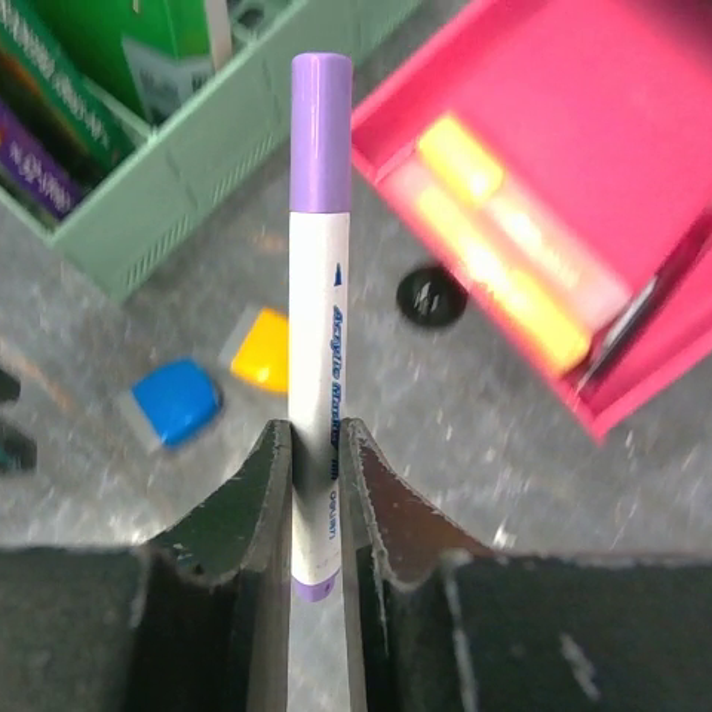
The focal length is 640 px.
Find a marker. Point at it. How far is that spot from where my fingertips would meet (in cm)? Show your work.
Where the fingertips would meet: at (317, 430), depth ≈ 15.0 cm
Marker: at (321, 70), depth ≈ 12.5 cm
Forward = object depth - fingertip depth = 12.5 - 15.0 = -2.5 cm
Right of the fingertips ≈ 0.1 cm
Down from the fingertips ≈ -7.3 cm
Distance = sqrt(forward^2 + right^2 + down^2) = sqrt((-2.5)^2 + 0.1^2 + (-7.3)^2) = 7.7 cm
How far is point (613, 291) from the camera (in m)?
0.260
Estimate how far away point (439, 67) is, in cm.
28.5
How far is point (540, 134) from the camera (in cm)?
28.6
